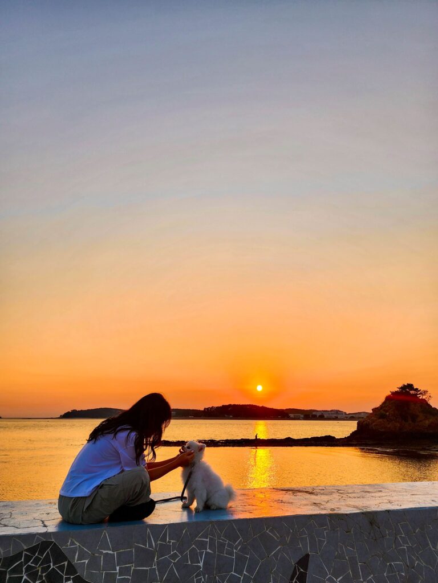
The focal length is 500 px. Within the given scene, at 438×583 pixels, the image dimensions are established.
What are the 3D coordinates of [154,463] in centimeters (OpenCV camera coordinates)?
(-59, 158, 462)

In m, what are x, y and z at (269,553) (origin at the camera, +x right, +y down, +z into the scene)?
(0.43, 2.22, 4.25)

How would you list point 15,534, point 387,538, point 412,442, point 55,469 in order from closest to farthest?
point 15,534 < point 387,538 < point 55,469 < point 412,442

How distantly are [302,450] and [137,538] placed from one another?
73.8 m

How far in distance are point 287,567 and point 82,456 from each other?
1980 mm

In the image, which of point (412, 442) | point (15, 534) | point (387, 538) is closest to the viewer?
point (15, 534)

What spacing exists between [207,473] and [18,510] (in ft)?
5.46

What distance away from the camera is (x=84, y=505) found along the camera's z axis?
3908 mm

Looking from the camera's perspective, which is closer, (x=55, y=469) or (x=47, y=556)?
(x=47, y=556)

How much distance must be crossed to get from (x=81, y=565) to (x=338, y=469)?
49760 millimetres

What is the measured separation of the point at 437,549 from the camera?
4.80 metres

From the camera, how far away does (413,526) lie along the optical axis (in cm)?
478

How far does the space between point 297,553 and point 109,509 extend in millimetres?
1678

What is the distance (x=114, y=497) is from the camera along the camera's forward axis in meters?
3.96

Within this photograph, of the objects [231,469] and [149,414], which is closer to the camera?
[149,414]

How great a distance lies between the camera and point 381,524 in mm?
4668

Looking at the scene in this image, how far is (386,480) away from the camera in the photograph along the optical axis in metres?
43.2

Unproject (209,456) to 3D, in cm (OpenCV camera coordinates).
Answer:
(-123, 2042, 6212)

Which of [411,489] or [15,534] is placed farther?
[411,489]

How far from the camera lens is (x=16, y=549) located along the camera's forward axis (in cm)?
360

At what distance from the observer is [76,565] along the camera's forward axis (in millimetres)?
3707

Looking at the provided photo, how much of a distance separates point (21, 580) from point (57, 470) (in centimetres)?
4723

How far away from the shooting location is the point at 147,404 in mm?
4234
